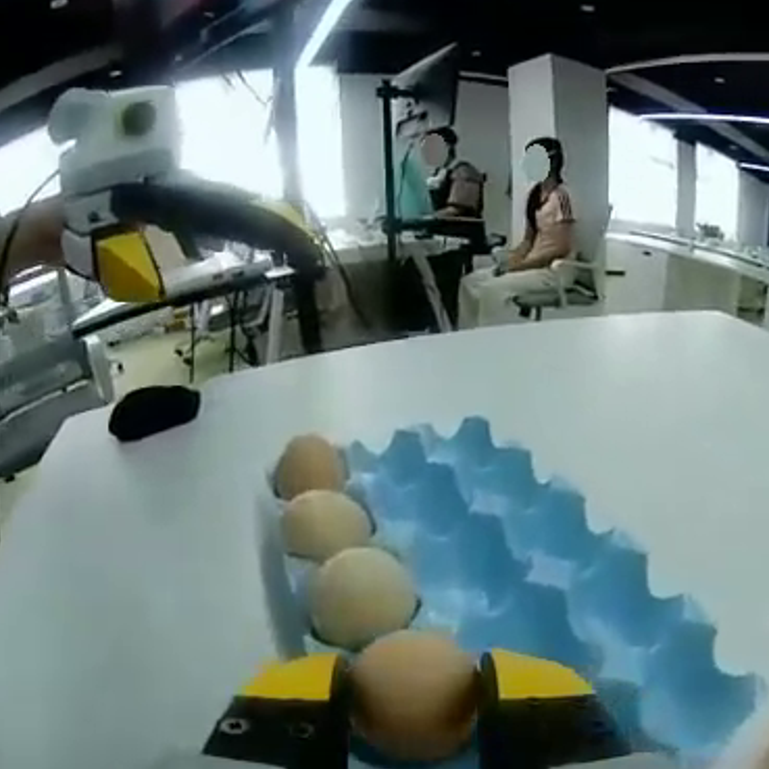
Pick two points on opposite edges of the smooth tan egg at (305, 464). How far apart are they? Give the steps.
True size ≈ 3.8 cm
Edges: (276, 471), (343, 457)
Size in the image = √((343 − 276)² + (471 − 457)²) = 68 px
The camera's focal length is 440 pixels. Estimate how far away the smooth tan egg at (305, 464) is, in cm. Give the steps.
Depth = focal length × true size / size in the image = 440 × 3.8 / 68 = 24.6 cm
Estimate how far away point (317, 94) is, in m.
3.158
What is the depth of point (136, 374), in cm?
272.8
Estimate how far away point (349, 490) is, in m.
0.219
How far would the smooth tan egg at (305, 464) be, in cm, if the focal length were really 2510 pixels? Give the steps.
Depth = focal length × true size / size in the image = 2510 × 3.8 / 68 = 140.3 cm
